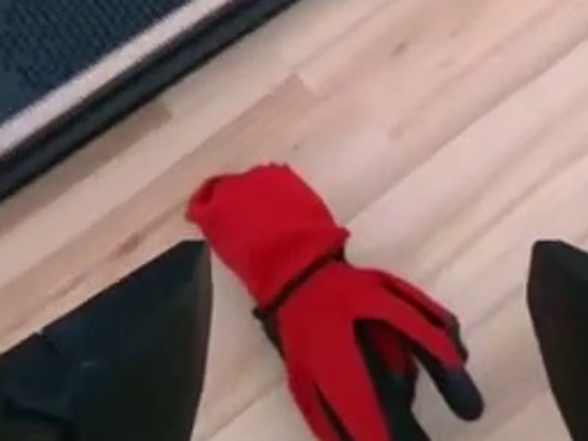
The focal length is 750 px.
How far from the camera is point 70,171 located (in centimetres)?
44.8

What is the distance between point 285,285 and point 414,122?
13.8cm

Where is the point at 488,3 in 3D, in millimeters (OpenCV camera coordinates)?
(127, -142, 473)

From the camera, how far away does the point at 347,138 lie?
1.492 ft

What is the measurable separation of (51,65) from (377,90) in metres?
0.317

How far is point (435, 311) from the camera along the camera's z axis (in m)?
0.395

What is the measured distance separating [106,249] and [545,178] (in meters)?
0.267

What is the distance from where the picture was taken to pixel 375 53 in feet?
1.528

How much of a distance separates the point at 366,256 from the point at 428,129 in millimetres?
88

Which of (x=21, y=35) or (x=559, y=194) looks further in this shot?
(x=21, y=35)

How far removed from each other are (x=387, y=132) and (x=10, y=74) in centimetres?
35.5

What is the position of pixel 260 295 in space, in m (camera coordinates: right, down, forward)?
(-0.017, 0.039, 0.402)

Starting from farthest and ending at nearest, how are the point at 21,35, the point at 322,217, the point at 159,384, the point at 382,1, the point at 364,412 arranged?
the point at 21,35, the point at 382,1, the point at 322,217, the point at 364,412, the point at 159,384

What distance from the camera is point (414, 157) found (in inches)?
17.83

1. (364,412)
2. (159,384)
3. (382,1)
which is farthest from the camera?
(382,1)

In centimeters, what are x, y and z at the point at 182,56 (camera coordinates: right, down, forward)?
(-6.8, -10.1, 44.9)

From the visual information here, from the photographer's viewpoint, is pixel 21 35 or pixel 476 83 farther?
pixel 21 35

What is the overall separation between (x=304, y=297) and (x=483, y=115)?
168mm

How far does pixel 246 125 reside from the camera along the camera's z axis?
1.494ft

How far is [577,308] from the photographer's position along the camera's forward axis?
91mm

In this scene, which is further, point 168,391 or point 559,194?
point 559,194

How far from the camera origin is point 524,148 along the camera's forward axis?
17.92 inches

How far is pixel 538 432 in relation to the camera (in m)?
0.424
